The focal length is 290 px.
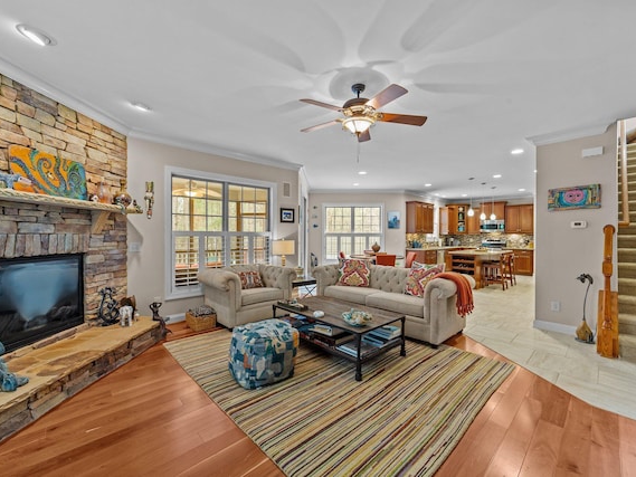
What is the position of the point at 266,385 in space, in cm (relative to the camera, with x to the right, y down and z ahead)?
(-43, 124, 246)

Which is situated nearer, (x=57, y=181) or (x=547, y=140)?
(x=57, y=181)

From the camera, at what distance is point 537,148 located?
4.04 meters

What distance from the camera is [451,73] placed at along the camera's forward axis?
235 cm

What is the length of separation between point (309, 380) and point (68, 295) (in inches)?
103

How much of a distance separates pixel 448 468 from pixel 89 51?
361 centimetres

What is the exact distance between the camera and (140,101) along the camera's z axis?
9.68 ft

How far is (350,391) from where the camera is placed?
2412 mm

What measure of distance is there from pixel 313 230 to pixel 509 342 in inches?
231

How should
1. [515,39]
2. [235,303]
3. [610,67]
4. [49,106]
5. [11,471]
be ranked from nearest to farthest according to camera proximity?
[11,471] → [515,39] → [610,67] → [49,106] → [235,303]

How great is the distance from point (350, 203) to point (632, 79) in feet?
21.1

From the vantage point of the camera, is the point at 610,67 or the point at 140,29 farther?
the point at 610,67

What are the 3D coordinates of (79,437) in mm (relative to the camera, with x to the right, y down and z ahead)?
(-1509, 1261, 1851)

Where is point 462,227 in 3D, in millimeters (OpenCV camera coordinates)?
(5039, -386, 10373)

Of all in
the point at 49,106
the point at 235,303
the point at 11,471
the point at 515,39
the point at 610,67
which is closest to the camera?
the point at 11,471

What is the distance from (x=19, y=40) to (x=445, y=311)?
434 centimetres

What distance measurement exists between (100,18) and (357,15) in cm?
156

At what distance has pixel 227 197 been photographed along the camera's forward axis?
4747mm

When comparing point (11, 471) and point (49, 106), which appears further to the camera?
point (49, 106)

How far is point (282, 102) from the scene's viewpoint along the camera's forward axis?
9.55 feet

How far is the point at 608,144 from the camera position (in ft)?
11.6

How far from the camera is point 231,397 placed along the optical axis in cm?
232

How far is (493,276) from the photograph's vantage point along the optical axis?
7428 millimetres
